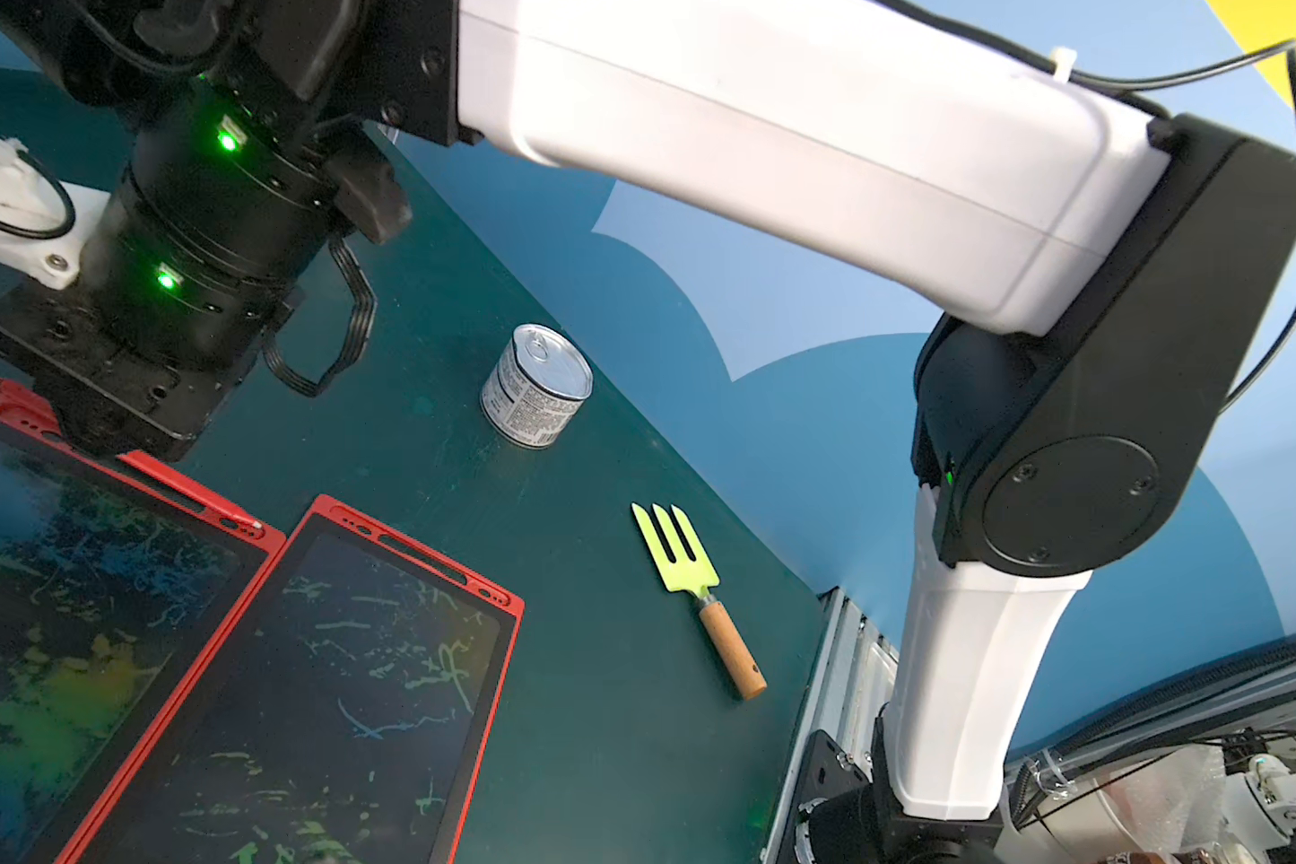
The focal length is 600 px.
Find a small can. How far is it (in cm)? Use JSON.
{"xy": [537, 387], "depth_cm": 45.4}
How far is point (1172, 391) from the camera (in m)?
0.17
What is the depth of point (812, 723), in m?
0.53
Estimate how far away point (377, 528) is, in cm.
37.3
